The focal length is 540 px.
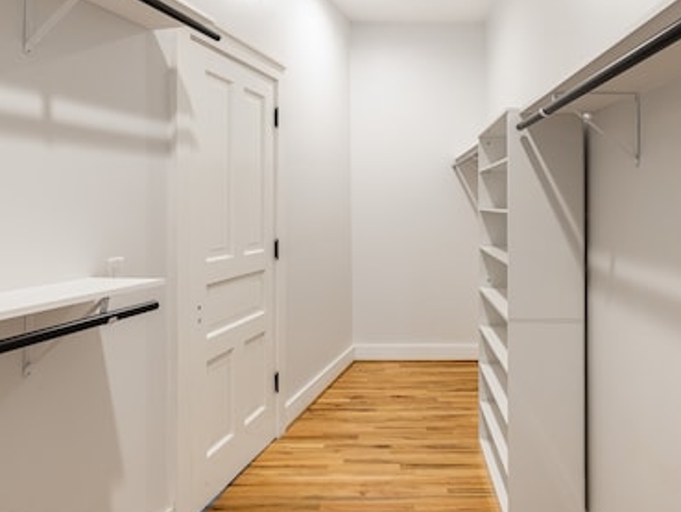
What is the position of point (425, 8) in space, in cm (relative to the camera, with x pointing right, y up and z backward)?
(71, 205, -425)

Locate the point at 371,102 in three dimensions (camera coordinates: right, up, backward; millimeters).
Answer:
(293, 1370, -4704)

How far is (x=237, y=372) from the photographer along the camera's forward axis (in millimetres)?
2909

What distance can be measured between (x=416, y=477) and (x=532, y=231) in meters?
1.46

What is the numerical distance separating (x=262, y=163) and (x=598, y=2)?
6.32ft

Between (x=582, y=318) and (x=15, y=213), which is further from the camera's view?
(x=582, y=318)

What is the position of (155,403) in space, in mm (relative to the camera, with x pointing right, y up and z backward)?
(-695, -560, -2269)

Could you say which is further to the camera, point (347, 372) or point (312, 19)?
point (347, 372)

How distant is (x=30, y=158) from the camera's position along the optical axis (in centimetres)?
164

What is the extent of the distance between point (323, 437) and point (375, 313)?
64.2 inches

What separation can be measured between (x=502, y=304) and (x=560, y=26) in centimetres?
134

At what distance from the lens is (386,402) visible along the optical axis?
12.7ft

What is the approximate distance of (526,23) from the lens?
301 cm

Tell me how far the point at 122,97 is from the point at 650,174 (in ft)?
5.89

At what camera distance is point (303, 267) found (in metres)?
3.75

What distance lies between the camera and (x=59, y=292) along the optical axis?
157cm

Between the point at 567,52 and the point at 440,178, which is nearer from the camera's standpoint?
the point at 567,52

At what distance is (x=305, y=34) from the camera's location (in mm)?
3677

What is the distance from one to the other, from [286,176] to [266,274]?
2.06ft

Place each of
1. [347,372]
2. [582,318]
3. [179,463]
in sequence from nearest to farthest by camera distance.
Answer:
[582,318]
[179,463]
[347,372]

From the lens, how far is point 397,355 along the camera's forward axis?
482 centimetres

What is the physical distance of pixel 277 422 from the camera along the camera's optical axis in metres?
3.39

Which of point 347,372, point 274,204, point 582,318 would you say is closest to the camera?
point 582,318
